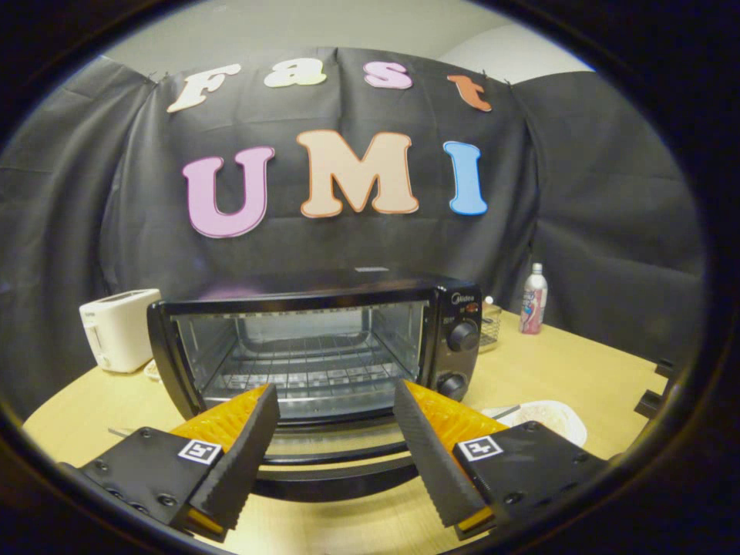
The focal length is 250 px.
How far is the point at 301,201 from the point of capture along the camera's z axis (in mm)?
676

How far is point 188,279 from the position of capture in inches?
24.62

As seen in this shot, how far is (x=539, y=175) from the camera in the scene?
33.40 inches

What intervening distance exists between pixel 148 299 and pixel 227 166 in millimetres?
500

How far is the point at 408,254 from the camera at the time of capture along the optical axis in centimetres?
77.2

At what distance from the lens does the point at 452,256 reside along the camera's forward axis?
80.9 cm

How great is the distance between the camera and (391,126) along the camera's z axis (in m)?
0.707

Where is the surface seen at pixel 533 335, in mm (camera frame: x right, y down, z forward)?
(418, 159, 523)

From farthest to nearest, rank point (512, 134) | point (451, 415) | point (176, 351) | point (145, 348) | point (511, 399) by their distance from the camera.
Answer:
point (512, 134) → point (145, 348) → point (511, 399) → point (176, 351) → point (451, 415)

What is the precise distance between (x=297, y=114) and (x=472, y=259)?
2.671ft

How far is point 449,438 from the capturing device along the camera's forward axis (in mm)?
78

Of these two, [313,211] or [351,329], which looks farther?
[313,211]

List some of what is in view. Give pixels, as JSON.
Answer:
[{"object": "toaster oven", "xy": [325, 347]}, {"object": "plate", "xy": [549, 416]}, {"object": "wooden table", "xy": [560, 362]}]

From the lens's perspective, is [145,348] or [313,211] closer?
[145,348]

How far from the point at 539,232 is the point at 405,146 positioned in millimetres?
691

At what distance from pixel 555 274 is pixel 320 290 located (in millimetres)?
1054

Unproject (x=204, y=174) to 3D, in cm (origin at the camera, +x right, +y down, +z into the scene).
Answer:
(-49.7, -37.8, 59.7)

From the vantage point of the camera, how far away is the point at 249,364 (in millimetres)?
316
